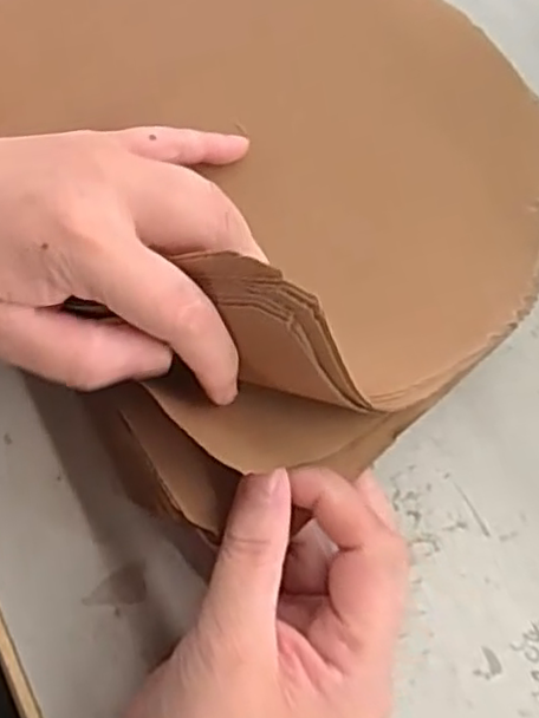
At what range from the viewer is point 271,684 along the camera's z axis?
256 mm

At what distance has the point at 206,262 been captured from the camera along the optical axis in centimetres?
24.4

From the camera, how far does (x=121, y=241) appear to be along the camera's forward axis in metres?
0.236

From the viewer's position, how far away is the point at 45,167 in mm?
243

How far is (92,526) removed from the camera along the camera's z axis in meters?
0.316

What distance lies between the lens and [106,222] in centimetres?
23.6

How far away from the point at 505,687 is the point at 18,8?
333mm

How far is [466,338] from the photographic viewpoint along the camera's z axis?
31.3 cm

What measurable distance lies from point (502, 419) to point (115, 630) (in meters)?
0.176

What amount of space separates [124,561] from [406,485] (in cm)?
11.6

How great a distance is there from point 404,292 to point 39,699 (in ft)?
0.671

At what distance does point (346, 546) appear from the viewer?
0.889 ft

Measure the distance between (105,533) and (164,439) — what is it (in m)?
0.059

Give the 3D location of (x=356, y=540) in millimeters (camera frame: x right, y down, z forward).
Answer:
(24, 53, 270)

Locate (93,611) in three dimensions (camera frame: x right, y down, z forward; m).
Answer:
(-0.070, 0.093, 0.315)

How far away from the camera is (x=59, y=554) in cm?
31.4

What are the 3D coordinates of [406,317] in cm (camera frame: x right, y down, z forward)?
(5.0, -1.9, 31.0)
